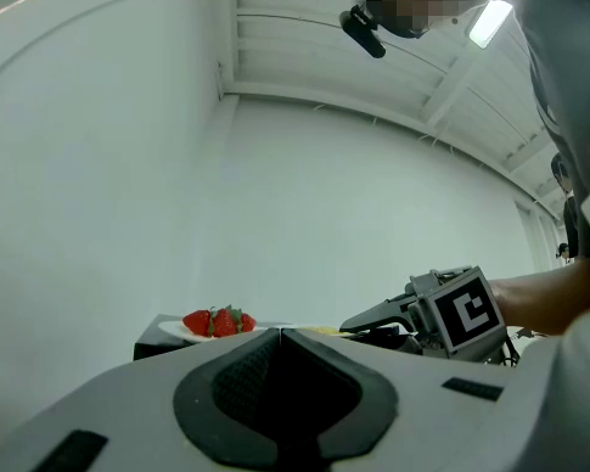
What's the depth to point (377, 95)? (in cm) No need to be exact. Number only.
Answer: 134
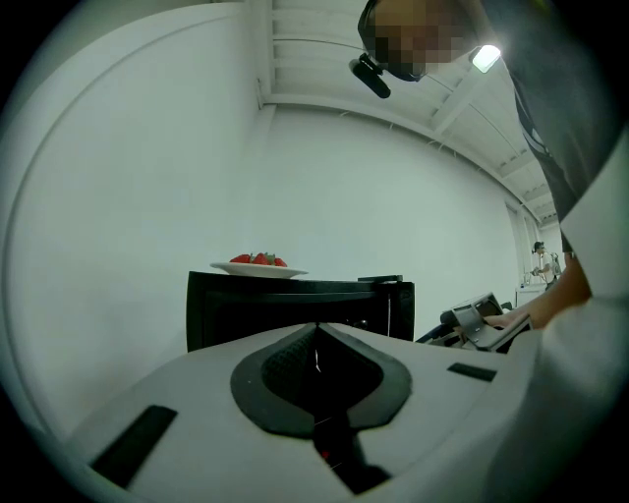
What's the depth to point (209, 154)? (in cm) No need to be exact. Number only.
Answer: 57
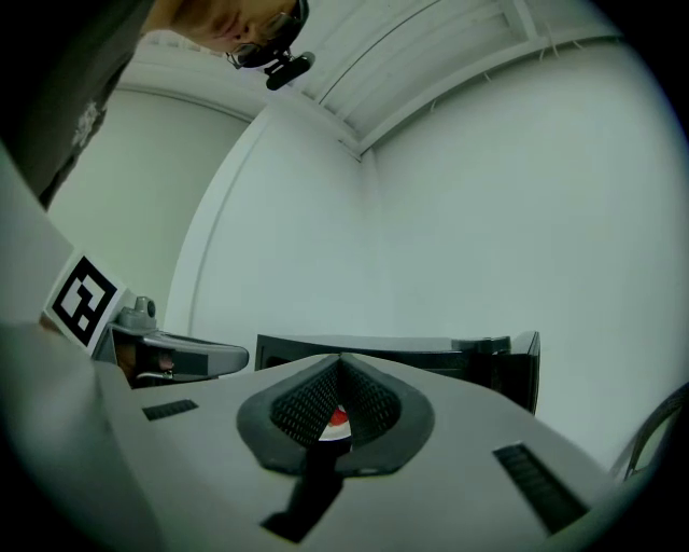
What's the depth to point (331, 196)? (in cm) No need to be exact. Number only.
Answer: 102
